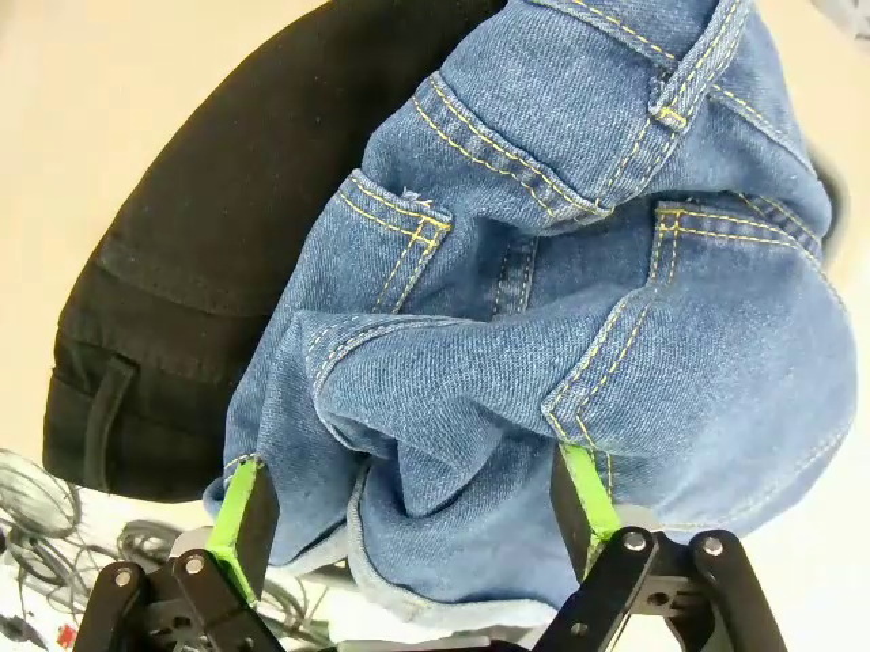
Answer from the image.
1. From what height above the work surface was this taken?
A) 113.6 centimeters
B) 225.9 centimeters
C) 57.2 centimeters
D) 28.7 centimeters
D
